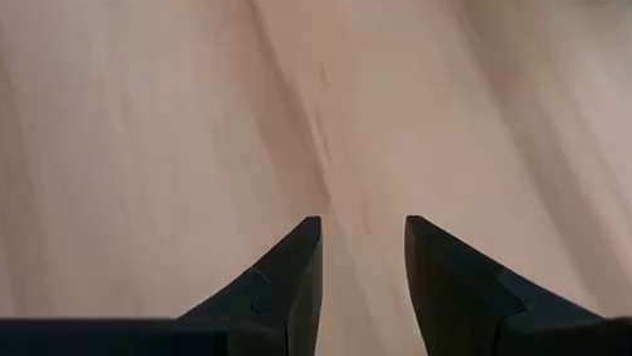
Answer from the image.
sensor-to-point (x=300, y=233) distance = 9.4 cm
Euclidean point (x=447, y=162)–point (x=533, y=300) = 16.3 cm
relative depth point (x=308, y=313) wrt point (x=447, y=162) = -14.0 cm
